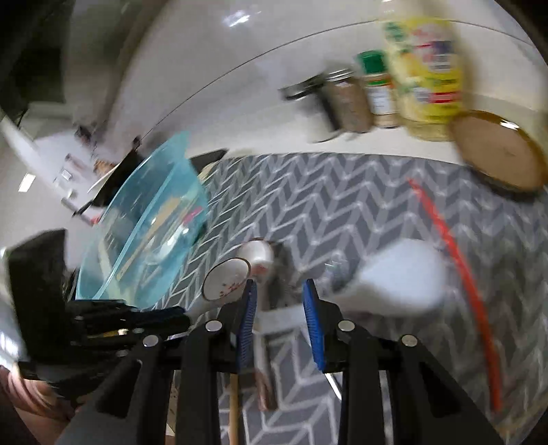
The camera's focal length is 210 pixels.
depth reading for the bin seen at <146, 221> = 21cm
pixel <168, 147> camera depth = 36cm
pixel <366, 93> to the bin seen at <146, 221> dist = 32cm
